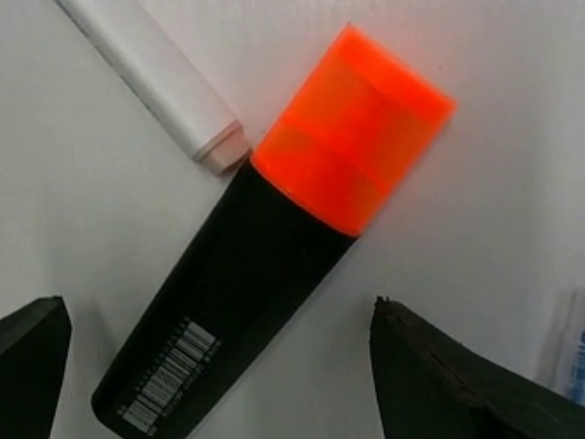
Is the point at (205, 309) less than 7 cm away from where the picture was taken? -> No.
